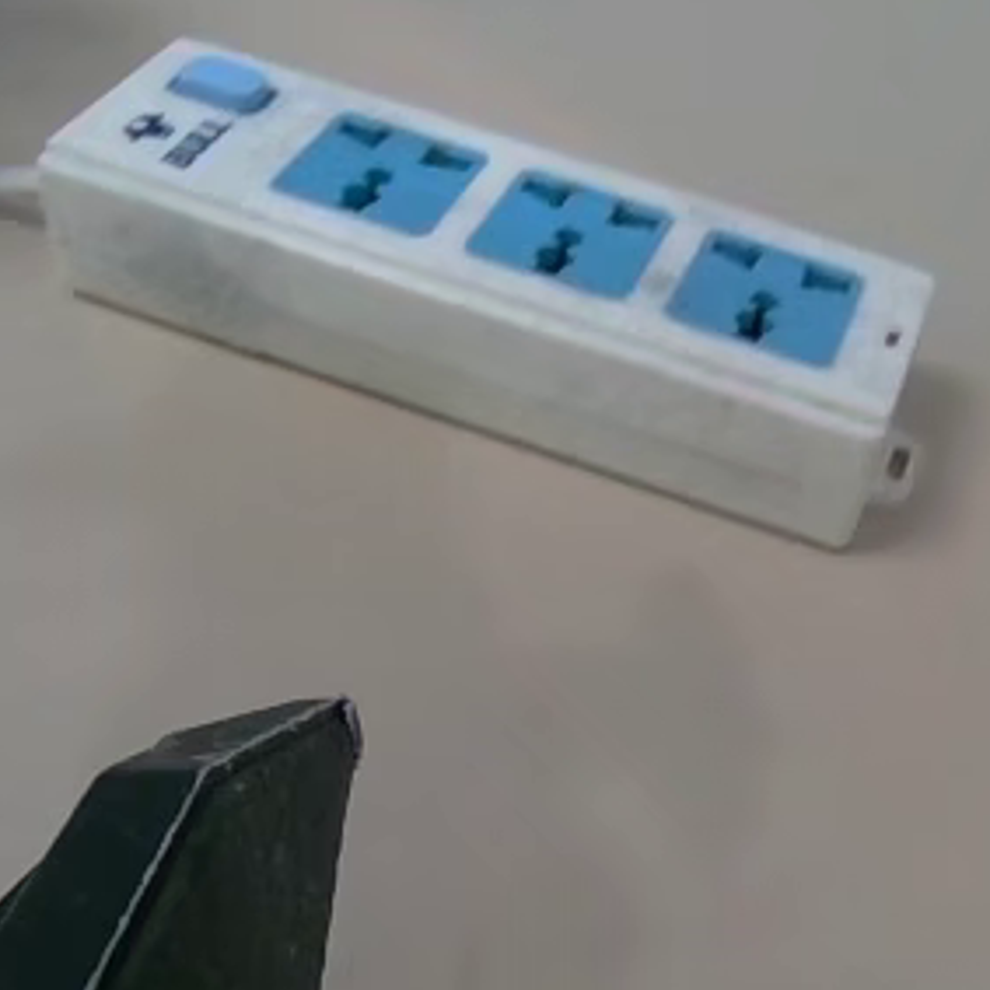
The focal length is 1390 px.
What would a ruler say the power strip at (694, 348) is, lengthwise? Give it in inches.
Around 6.8 in long.
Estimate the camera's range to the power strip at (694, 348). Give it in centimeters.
The depth is 26.1 cm.
